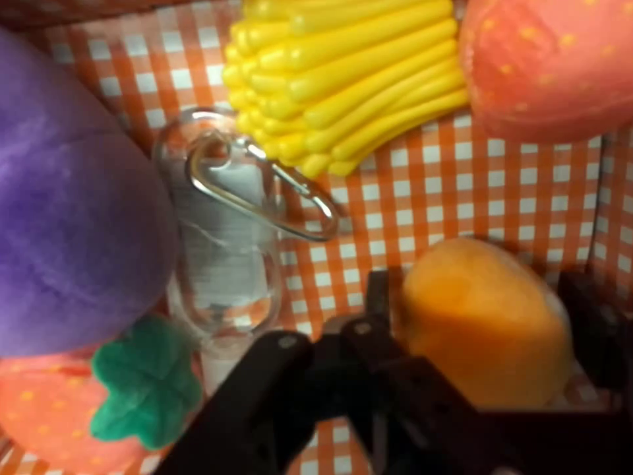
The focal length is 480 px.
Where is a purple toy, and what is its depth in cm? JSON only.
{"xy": [56, 198], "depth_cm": 11.7}
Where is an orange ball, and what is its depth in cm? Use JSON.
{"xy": [484, 330], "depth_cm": 13.5}
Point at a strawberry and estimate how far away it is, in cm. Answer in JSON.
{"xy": [576, 66], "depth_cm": 10.9}
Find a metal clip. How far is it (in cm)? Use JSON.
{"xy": [233, 204], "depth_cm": 15.3}
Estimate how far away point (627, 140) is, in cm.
15.2
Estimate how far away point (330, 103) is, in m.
0.13
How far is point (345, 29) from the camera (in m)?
0.12
